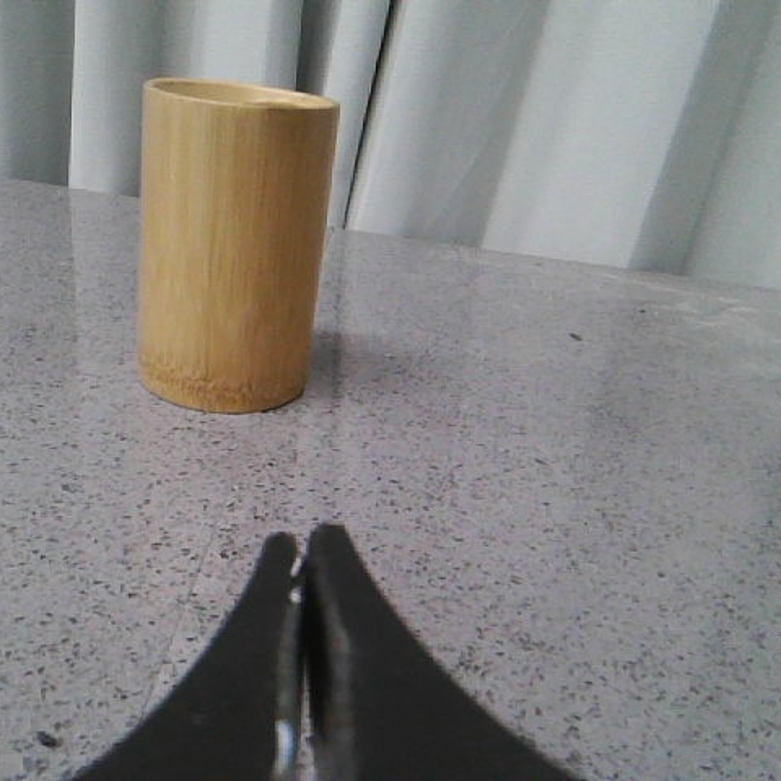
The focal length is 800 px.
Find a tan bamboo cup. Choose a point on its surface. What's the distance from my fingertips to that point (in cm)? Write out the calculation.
Where the fingertips would meet: at (321, 591), depth ≈ 11.7 cm
Tan bamboo cup: at (238, 155), depth ≈ 30.0 cm
Forward = object depth - fingertip depth = 30.0 - 11.7 = 18.3 cm
Right of the fingertips ≈ -2.6 cm
Down from the fingertips ≈ -11.3 cm
Distance = √(forward² + right² + down²) = √(18.3² + (-2.6)² + (-11.3)²) = 21.7 cm
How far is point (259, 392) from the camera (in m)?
0.347
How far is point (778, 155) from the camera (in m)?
0.625
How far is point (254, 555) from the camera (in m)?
0.261
